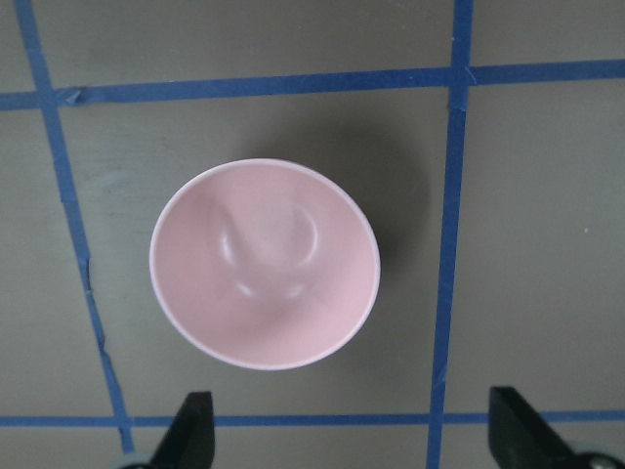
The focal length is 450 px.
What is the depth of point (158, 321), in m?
0.31
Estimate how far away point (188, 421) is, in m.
0.12
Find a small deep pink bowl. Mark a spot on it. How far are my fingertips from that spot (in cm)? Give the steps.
Where the fingertips would meet: pixel (348, 399), depth ≈ 16.0 cm
Small deep pink bowl: pixel (266, 256), depth ≈ 29.1 cm
Forward = object depth - fingertip depth = 29.1 - 16.0 = 13.1 cm
Right of the fingertips ≈ -4.3 cm
Down from the fingertips ≈ -4.5 cm
Total distance = sqrt(forward^2 + right^2 + down^2) = sqrt(13.1^2 + (-4.3)^2 + (-4.5)^2) = 14.5 cm
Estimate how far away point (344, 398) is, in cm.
32.9
